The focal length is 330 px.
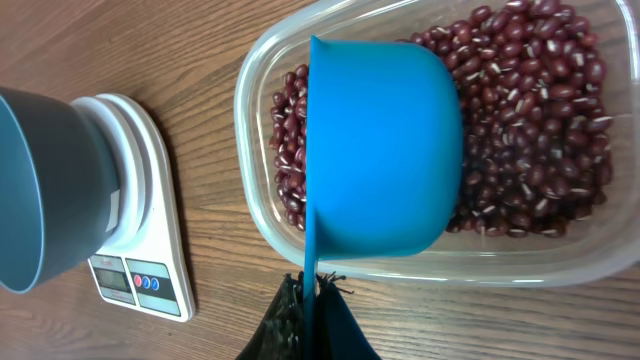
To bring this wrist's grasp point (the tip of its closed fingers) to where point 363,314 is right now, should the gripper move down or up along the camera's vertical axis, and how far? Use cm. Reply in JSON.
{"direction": "down", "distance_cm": 6.0}

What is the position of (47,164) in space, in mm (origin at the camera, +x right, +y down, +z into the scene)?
(-183, -9, 218)

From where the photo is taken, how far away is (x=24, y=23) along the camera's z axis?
41.3cm

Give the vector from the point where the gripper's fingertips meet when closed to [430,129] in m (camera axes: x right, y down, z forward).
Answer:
(0.034, -0.050, 0.003)

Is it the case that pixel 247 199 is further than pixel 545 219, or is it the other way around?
pixel 247 199

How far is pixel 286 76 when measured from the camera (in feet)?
0.54

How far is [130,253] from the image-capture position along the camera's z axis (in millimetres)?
319

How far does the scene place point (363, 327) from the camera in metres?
0.23

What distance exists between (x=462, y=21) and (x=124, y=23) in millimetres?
318

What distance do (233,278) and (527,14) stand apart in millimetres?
268

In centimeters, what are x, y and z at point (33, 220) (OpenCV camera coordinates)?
(-27.5, 4.1, 31.1)

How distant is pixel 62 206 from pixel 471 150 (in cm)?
26.2

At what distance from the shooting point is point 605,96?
113mm

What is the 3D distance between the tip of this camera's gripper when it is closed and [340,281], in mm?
142

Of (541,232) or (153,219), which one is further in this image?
(153,219)

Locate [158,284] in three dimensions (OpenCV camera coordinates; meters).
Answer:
(-0.151, 0.101, 0.307)

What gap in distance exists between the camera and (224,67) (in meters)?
0.26

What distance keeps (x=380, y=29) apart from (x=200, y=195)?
214 millimetres

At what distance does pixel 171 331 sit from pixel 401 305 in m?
0.26

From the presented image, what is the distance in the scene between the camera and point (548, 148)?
12.2 centimetres

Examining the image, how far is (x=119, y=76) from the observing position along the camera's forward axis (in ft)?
1.08

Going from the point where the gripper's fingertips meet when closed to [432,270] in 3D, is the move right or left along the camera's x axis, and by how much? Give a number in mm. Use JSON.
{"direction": "right", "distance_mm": 45}

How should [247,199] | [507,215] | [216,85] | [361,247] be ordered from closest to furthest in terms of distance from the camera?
1. [361,247]
2. [507,215]
3. [247,199]
4. [216,85]

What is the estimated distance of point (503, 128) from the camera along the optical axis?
13.3cm

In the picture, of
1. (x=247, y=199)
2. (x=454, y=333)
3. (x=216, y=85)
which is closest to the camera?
(x=247, y=199)

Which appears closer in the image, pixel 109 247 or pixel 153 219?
pixel 153 219

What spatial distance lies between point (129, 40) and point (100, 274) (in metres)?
0.25
